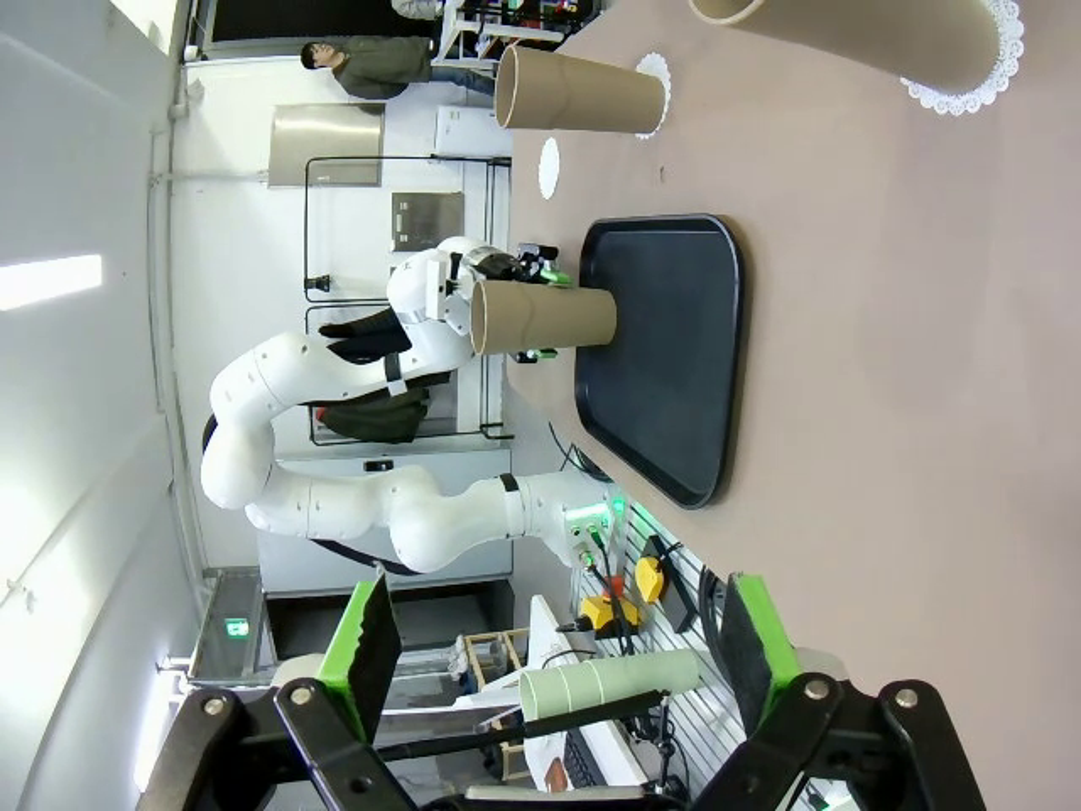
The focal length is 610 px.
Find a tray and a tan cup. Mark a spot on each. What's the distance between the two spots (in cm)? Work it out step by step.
Tray: pixel (654, 392), depth ≈ 62.4 cm
Tan cup: pixel (546, 92), depth ≈ 50.3 cm
Gap in the image plane ≈ 29.3 cm
Depth gap = 62.4 − 50.3 = 12.1 cm
Straight-line distance = √(gap in the image plane² + depth gap²) = √(29.3² + 12.1²) = 31.7 cm
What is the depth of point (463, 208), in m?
4.201
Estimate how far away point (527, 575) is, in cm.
435.6
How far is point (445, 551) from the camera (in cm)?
96.7
